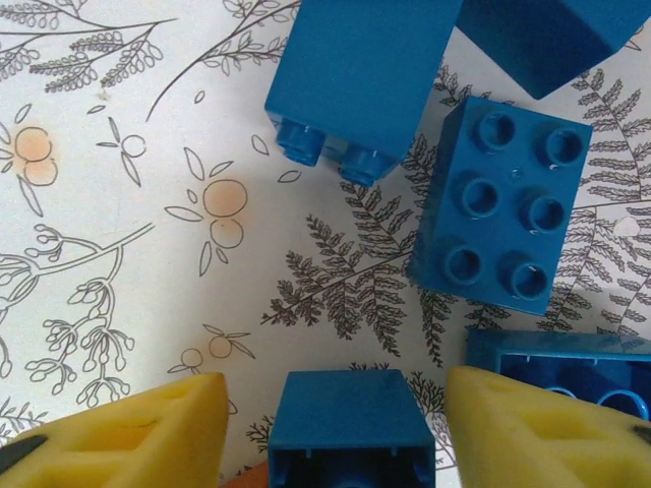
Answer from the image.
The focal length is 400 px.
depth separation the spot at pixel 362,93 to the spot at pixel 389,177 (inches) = 1.3
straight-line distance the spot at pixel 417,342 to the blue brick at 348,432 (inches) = 1.8
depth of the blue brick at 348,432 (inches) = 3.0
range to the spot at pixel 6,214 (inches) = 4.5
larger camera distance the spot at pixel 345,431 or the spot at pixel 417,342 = spot at pixel 417,342
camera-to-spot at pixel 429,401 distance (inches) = 4.6
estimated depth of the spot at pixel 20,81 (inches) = 4.5
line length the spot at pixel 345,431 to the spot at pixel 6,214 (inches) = 4.5
